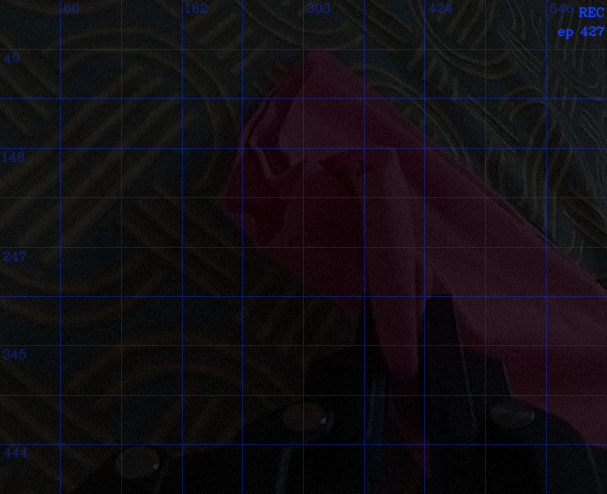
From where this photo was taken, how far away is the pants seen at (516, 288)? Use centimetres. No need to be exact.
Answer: 17 centimetres
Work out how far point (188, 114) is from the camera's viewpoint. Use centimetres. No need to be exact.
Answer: 14 centimetres
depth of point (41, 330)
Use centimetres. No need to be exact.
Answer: 11 centimetres
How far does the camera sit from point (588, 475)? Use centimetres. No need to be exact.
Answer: 6 centimetres
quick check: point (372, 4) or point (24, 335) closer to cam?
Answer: Point (24, 335)
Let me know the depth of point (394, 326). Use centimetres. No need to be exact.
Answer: 11 centimetres
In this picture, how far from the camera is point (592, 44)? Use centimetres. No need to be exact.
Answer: 27 centimetres
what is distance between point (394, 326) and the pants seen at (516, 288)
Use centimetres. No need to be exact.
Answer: 8 centimetres
